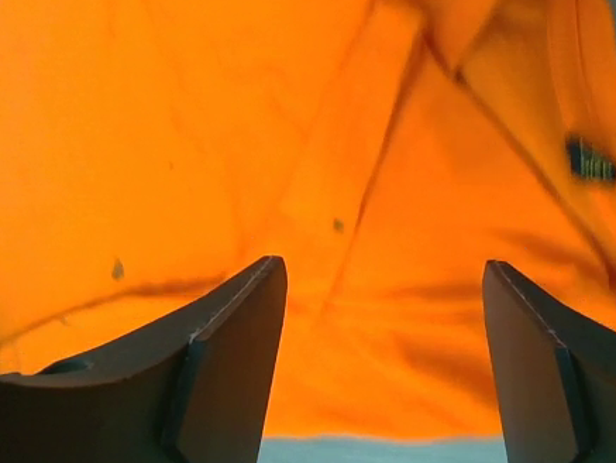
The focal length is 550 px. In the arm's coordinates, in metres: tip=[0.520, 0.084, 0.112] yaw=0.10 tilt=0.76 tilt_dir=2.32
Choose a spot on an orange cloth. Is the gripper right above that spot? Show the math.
Orange cloth: at (334, 69)
Spot straight below the gripper: (488, 197)
Error right in the picture ≈ -0.069 m
Error up in the picture ≈ 0.047 m
Picture right, in the arm's axes = (cos(yaw), sin(yaw)) = (cos(0.10), sin(0.10)) = (0.995, 0.100)
Picture up, in the arm's axes = (-sin(yaw), cos(yaw)) = (-0.100, 0.995)
Move = error right * picture right + error up * picture up = -0.069 * (0.995, 0.100) + 0.047 * (-0.100, 0.995) = (-0.073, 0.040) m
Goal = tip + move = (0.520, 0.084) + (-0.073, 0.040) = (0.447, 0.124) m
Distance to move = sqrt((-0.073)^2 + 0.040^2) = 0.083 m
Lined up (within 0.02 m)? 0.083 >= 0.02, so no
